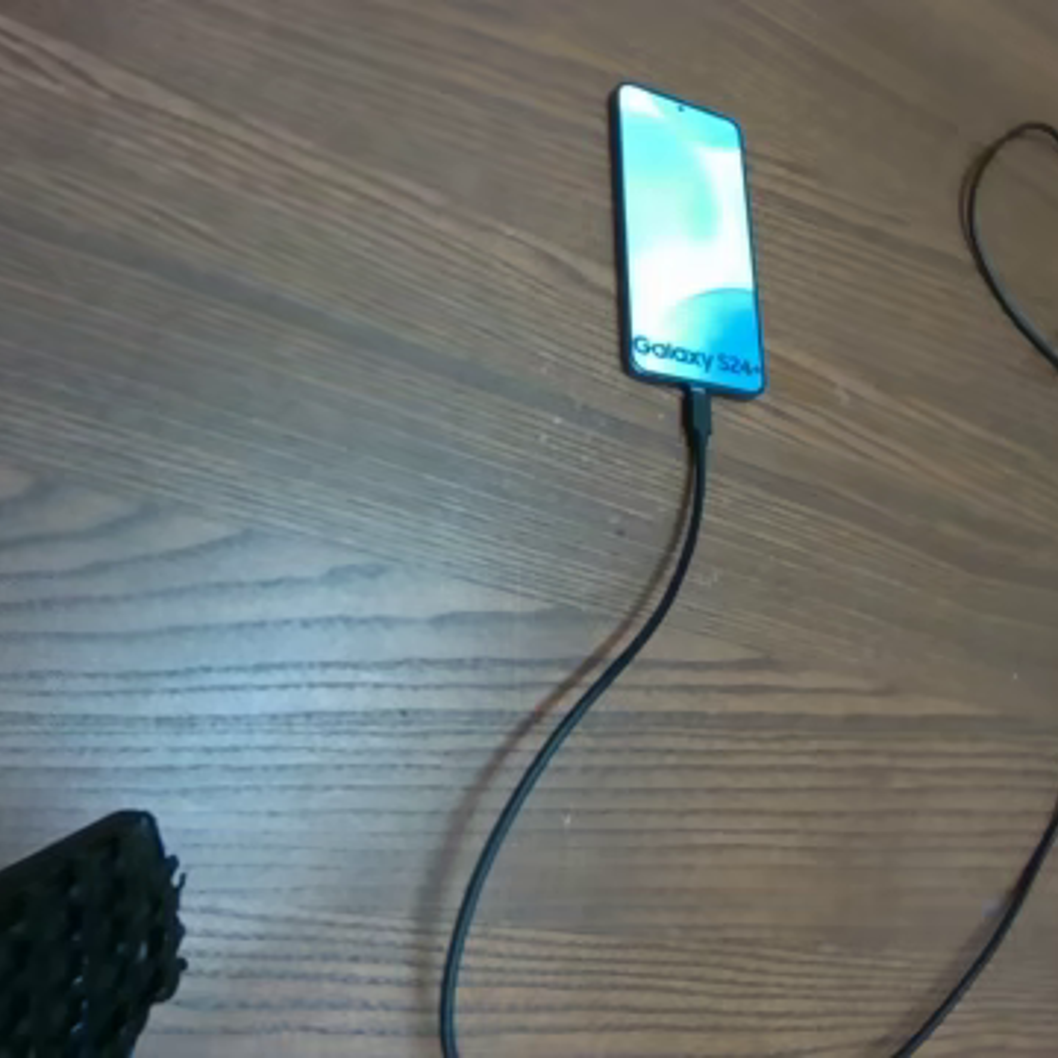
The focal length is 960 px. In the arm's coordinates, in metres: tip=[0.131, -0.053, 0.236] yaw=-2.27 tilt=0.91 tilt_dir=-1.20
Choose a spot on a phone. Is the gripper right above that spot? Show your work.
Phone: pixel (683, 224)
Going straight down, the gripper lands at: (206, 839)
Offset right in the image ~ 0.174 m
Offset up in the image ~ 0.285 m
Image right, in the arm's axes = (cos(yaw), sin(yaw)) = (cos(-2.27), sin(-2.27)) = (-0.644, -0.765)
Image up, in the arm's axes = (-sin(yaw), cos(yaw)) = (0.765, -0.644)
Move = offset right * image right + offset up * image up = 0.174 * (-0.644, -0.765) + 0.285 * (0.765, -0.644) = (0.106, -0.317) m
Target = tip + move = (0.131, -0.053) + (0.106, -0.317) = (0.237, -0.370) m
Distance to move = sqrt(0.106**2 + (-0.317)**2) = 0.334 m
Lined up (within 0.02 m)? 0.334 >= 0.02, so no
